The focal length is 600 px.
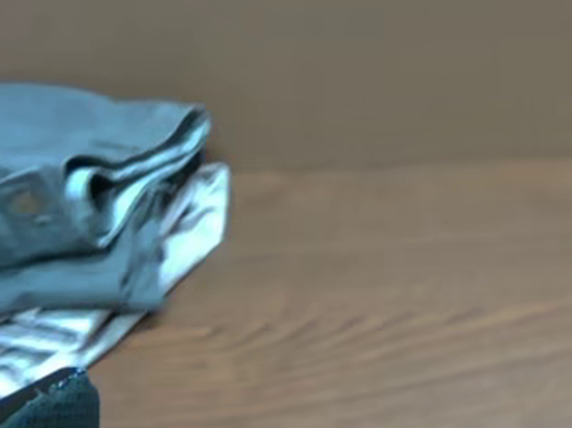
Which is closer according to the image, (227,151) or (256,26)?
(256,26)

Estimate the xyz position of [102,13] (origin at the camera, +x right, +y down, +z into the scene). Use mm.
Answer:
(-161, -180, 559)

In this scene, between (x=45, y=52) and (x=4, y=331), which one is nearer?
(x=4, y=331)

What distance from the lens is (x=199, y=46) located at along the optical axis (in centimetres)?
57.0

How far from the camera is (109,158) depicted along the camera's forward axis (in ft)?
1.412

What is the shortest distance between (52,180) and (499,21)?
40.8 cm

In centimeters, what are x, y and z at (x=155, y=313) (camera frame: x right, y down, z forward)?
(-8.8, 6.9, 44.0)

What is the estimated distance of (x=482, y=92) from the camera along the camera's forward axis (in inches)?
22.63

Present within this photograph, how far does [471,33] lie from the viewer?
54.6cm

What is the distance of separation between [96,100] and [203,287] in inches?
7.86

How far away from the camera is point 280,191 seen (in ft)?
1.942

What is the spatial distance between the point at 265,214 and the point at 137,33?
202 millimetres

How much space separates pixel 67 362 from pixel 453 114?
40.9 centimetres

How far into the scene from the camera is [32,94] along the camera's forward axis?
21.84 inches

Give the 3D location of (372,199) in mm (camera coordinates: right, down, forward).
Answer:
(83, -14, 560)

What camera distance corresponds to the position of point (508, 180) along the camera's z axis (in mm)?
562

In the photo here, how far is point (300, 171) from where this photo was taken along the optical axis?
2.056 feet

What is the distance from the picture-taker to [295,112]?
59.8cm

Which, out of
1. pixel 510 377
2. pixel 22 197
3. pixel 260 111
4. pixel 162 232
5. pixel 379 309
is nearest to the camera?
pixel 510 377

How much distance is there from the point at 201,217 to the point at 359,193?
150mm

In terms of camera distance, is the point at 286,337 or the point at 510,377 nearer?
the point at 510,377

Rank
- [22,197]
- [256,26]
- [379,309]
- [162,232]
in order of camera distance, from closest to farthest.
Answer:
1. [22,197]
2. [379,309]
3. [162,232]
4. [256,26]

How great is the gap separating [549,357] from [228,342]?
0.203 m
